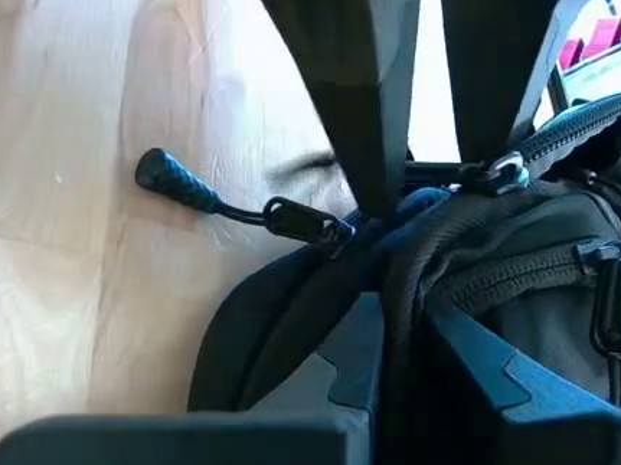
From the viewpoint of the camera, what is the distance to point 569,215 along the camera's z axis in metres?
0.117

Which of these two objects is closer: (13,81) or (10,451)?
(10,451)

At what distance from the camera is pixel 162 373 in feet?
0.425

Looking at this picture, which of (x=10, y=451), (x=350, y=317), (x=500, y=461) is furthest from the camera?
(x=350, y=317)

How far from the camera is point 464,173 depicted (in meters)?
0.116

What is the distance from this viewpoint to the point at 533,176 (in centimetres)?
12.1

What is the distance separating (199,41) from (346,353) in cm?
14.4

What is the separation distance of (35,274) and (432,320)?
92 millimetres

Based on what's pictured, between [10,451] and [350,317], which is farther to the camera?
[350,317]

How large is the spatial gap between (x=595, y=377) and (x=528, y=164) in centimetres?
5.6

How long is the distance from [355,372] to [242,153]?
12.3cm

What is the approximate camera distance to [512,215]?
117mm

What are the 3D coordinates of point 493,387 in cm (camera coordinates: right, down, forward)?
(2.5, 2.1, 6.1)

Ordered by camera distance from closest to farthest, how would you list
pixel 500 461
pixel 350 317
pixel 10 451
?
1. pixel 10 451
2. pixel 500 461
3. pixel 350 317

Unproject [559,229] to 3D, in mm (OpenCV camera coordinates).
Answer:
(66, -1, 115)

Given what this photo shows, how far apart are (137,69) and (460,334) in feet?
0.425

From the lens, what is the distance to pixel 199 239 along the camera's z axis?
0.493 feet

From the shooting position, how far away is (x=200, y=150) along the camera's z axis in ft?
0.530

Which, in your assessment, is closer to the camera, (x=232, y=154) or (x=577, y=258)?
(x=577, y=258)

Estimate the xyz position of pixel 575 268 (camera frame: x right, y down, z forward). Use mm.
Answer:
(66, 9, 108)

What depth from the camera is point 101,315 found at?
12.3cm

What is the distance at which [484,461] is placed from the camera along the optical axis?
63 mm

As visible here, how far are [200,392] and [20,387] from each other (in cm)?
4.2
